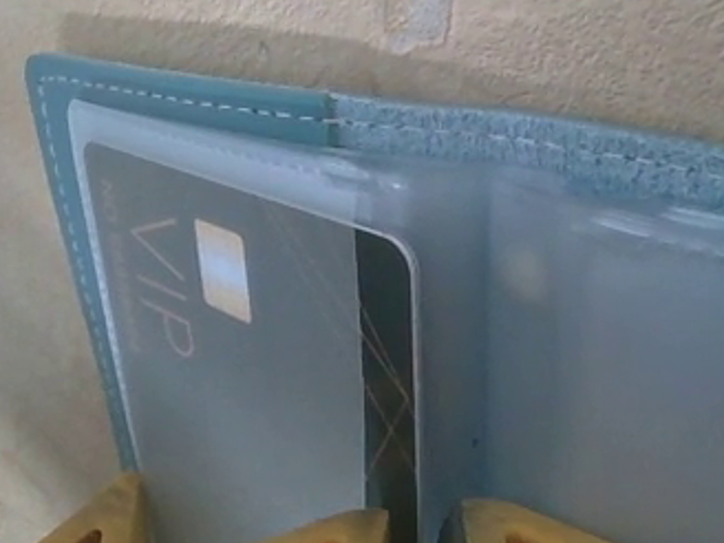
1. how far away is the spot at (60, 535) from the camera in this shot
[cm] Leave out the unit.
13.0
2. How much distance separates the camera from the dark grey VIP card at (250, 369)? [cm] Leave out the unit.
10.7
3. Estimate depth: the card holder at (603, 160). [cm] Leave out the unit.
7.4
4. Which has the lower depth value, the spot at (449, 402) or the spot at (219, 349)?
spot at (449, 402)
5. Estimate depth: the spot at (667, 504). [cm] Leave out the unit.
7.6
6. Between the spot at (20, 325) and the spot at (257, 416), which is nearer the lens?
spot at (257, 416)
7. The spot at (455, 349) — depth? [cm] Leave out the unit.
8.6
